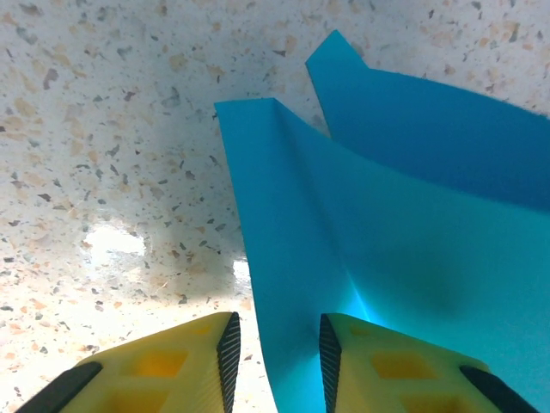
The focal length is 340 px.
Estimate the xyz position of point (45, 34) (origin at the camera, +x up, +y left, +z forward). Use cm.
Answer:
(3.8, 5.1, 7.4)

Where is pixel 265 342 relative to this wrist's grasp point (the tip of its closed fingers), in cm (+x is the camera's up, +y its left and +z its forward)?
(-0.5, 0.4, 0.3)

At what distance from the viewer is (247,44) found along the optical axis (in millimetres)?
81

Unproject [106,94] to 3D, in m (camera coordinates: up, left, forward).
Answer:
(0.027, 0.041, 0.080)

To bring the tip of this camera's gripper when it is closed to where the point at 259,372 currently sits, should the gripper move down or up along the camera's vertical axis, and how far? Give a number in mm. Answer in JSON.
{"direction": "down", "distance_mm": 25}

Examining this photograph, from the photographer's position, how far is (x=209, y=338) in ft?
0.241

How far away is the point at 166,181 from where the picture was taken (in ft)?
0.293

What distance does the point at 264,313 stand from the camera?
0.096 metres

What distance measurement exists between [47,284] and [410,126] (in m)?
0.112

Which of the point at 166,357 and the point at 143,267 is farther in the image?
the point at 143,267

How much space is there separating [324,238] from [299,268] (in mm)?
12

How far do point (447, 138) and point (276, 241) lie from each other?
0.059m

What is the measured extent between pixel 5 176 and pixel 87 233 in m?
0.023

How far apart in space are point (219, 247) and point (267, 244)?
1.4 centimetres

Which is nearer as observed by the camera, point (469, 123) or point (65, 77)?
point (65, 77)

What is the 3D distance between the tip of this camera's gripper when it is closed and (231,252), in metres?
0.026

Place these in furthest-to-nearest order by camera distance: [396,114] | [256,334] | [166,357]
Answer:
[256,334] > [396,114] > [166,357]

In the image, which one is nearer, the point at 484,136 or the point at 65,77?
the point at 65,77

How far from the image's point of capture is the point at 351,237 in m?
0.105

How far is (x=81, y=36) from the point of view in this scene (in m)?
0.075

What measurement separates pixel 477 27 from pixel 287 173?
0.064m

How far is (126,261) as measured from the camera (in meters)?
0.095

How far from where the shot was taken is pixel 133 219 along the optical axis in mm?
91

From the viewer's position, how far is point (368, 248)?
0.105m

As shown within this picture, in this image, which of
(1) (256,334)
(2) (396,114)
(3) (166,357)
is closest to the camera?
(3) (166,357)

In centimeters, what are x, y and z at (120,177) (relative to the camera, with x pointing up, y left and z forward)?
(0.7, 4.0, 8.7)

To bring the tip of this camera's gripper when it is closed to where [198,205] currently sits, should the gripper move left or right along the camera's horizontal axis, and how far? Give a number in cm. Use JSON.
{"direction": "left", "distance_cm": 2.2}
